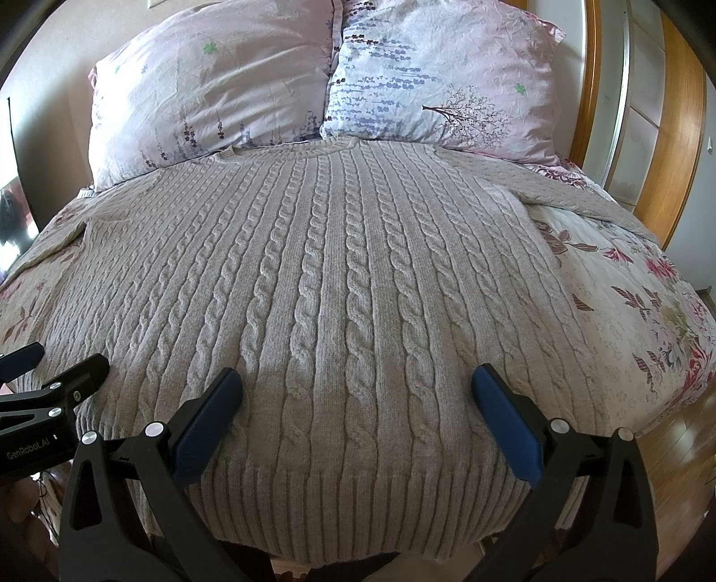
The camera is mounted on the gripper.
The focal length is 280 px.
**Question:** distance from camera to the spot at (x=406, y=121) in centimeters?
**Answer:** ~34.7 cm

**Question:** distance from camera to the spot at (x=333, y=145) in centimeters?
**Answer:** ~36.0 cm

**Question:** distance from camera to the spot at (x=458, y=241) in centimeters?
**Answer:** ~19.2 cm

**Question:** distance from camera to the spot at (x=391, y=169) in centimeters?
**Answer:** ~28.8 cm

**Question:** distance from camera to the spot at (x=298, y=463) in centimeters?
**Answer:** ~9.1 cm

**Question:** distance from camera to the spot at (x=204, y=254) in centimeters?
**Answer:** ~17.7 cm

